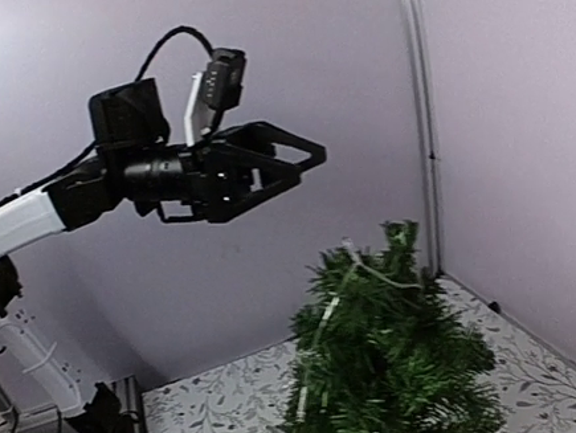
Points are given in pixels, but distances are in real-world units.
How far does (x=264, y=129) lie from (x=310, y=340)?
0.661 feet

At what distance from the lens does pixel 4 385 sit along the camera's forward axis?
0.773 metres

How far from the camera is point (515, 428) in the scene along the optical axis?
22.24 inches

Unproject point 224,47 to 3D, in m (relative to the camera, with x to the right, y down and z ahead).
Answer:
(-0.110, -0.292, 0.738)

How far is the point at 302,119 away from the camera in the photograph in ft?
2.716

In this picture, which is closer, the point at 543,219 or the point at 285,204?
the point at 543,219

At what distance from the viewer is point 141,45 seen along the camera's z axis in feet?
2.267

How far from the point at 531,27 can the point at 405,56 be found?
0.317 meters

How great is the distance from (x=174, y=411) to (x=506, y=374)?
23.49 inches

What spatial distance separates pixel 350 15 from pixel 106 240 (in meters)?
0.610

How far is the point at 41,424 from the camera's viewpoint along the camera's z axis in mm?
768

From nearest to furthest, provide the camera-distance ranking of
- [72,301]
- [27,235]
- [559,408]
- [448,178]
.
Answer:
[27,235] → [559,408] → [72,301] → [448,178]

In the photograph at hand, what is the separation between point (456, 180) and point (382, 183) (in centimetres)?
15.5

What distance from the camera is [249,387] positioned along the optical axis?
0.786m

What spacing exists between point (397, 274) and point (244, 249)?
541 mm

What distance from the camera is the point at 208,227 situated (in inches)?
32.77

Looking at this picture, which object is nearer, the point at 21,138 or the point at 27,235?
the point at 27,235

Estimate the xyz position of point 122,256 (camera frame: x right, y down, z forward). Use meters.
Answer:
(-0.305, 0.070, 0.792)

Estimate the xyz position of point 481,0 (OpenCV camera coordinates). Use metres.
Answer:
(0.312, -0.360, 0.640)

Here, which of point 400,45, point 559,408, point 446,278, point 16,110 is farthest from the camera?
point 446,278

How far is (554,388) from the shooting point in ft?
1.997

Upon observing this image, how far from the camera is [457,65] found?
76.1 cm

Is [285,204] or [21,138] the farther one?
[285,204]
